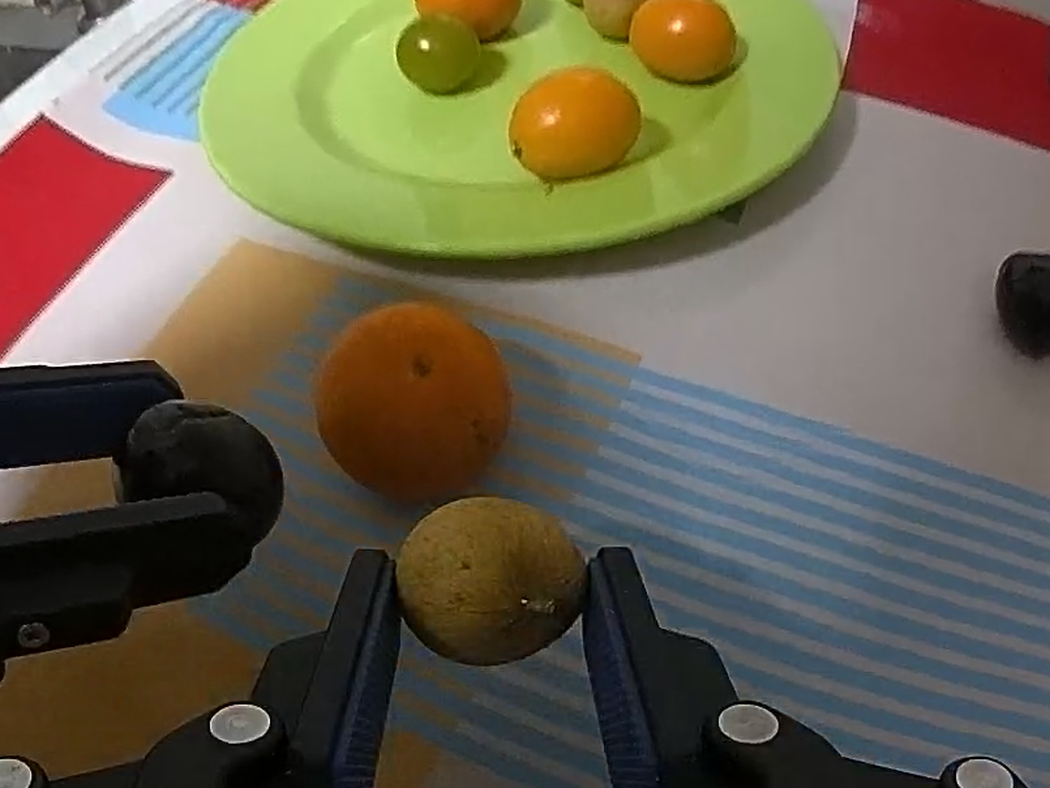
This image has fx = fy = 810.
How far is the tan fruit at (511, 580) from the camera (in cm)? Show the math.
True span: about 2.6 cm
Endpoints: (397, 580), (583, 580)
Span in pixels = 583 - 397 = 186 px
Distance = focal length * true span / span in pixels = 810 * 2.6 / 186 = 11.3 cm
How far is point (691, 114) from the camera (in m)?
0.243
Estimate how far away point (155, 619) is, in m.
0.163
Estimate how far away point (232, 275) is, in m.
0.230
